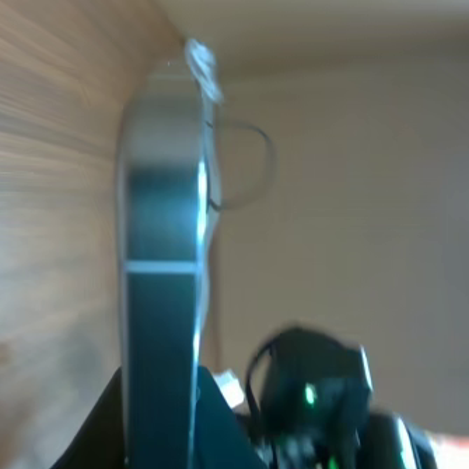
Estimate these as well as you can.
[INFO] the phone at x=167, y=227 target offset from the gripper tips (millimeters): 1 right, then 49 up, then 23 back
